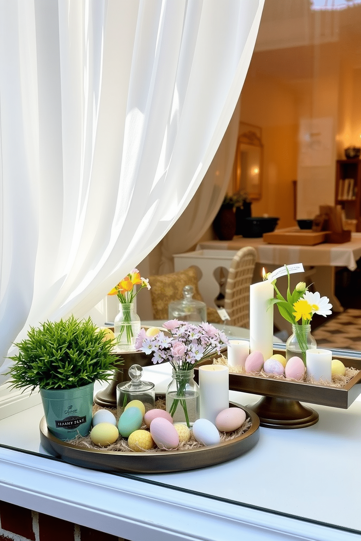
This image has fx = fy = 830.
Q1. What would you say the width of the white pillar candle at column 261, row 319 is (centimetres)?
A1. Roughly 5.5 cm.

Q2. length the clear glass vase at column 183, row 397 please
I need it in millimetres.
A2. Maybe 115 mm.

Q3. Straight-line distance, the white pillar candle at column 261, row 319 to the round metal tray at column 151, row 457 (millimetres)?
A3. Roughly 486 mm.

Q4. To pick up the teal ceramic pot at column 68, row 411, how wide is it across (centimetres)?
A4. 10.8 cm or so.

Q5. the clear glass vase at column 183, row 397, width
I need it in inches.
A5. That'd be about 2.8 in.

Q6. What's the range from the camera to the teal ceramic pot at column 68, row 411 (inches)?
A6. Depth: 66.7 in.

